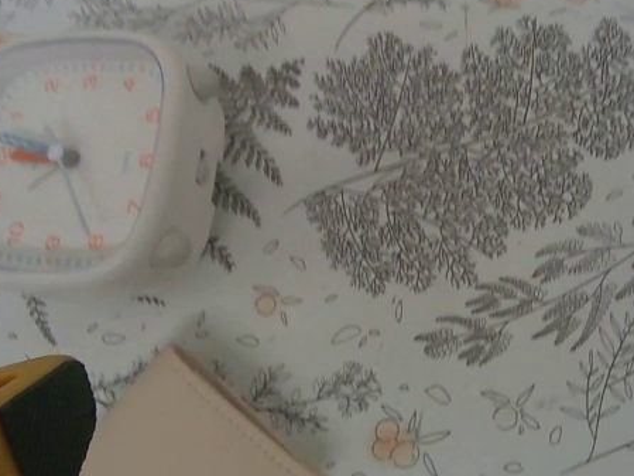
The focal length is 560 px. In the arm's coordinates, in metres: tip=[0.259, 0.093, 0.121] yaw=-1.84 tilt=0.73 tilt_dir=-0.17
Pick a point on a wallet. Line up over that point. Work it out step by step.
Wallet: at (201, 449)
Spot straight below the gripper: (395, 356)
Gap right in the image ≈ -0.068 m
Gap up in the image ≈ -0.031 m
Image right, in the arm's axes = (cos(yaw), sin(yaw)) = (cos(-1.84), sin(-1.84)) = (-0.266, -0.964)
Image up, in the arm's axes = (-sin(yaw), cos(yaw)) = (0.964, -0.266)
Move = gap right × image right + gap up × image up = -0.068 × (-0.266, -0.964) + (-0.031) × (0.964, -0.266) = (-0.012, 0.074) m
New position = tip + move = (0.259, 0.093) + (-0.012, 0.074) = (0.247, 0.167) m
Distance to move = √((-0.012)² + 0.074²) = 0.075 m
Lined up already (within 0.02 m)? 0.075 ≥ 0.02, so no
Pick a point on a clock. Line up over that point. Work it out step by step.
Clock: at (65, 160)
Spot straight below the gripper: (395, 356)
Gap right in the image ≈ -0.111 m
Gap up in the image ≈ 0.066 m
Image right, in the arm's axes = (cos(yaw), sin(yaw)) = (cos(-1.84), sin(-1.84)) = (-0.266, -0.964)
Image up, in the arm's axes = (-sin(yaw), cos(yaw)) = (0.964, -0.266)
Move = gap right × image right + gap up × image up = -0.111 × (-0.266, -0.964) + 0.066 × (0.964, -0.266) = (0.093, 0.089) m
New position = tip + move = (0.259, 0.093) + (0.093, 0.089) = (0.352, 0.182) m
Distance to move = √(0.093² + 0.089²) = 0.129 m
Lined up already (within 0.02 m)? 0.129 ≥ 0.02, so no
